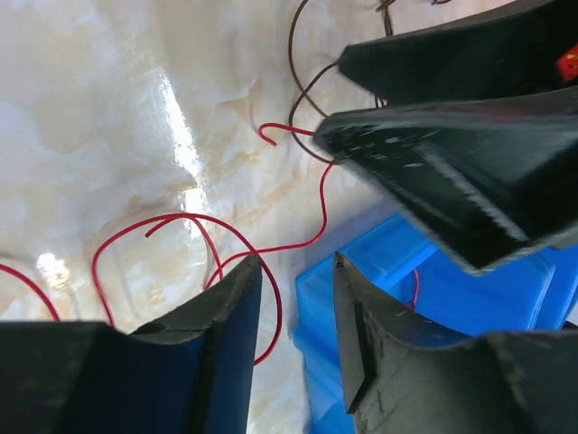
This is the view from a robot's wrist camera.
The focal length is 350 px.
1. How far are the spot at pixel (199, 42) and the spot at pixel (240, 277) from each other? [millimetres]
102 mm
2. How far back from the lens is the spot at pixel (258, 25)? [millimetres]
163 mm
3. I'd like the distance from the camera to the spot at pixel (240, 277). [millimetres]
115 mm
4. the depth at the spot at pixel (285, 146)? [millimetres]
198 mm
5. What is the depth value of the spot at pixel (162, 55)? [millimetres]
140 mm
6. By what amount is the spot at pixel (199, 42) deeper than the spot at pixel (347, 375)? [millimetres]
42 mm
